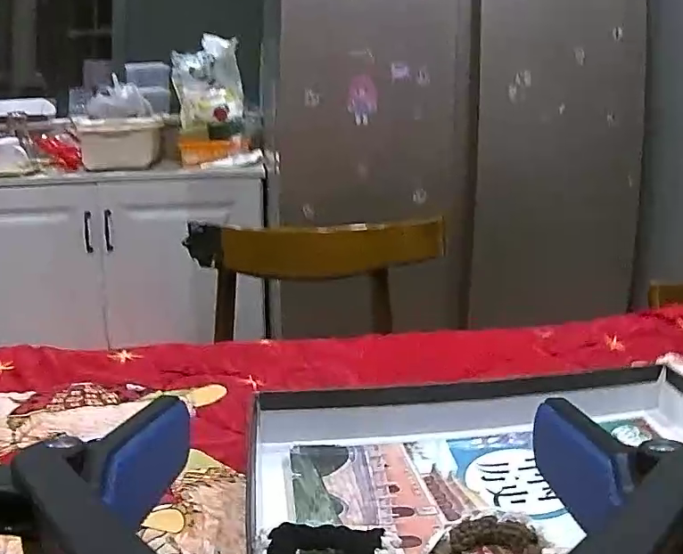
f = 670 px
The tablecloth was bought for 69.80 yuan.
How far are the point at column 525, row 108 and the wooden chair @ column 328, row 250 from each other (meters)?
0.64

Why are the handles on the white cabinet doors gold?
They're black, not gold.

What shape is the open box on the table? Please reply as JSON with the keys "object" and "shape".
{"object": "open box", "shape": "rectangular"}

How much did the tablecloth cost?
The tablecloth cost 69.80 yuan.

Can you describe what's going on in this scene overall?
A gripper with blue pads reaches over a table with a red patterned covering, where an open shallow box holds colourful printed pictures and some dark, fuzzy-looking items. Behind the table are a wooden chair, a large grey-brown surface dotted with small stickers, and a white cabinet with a cluttered counter.

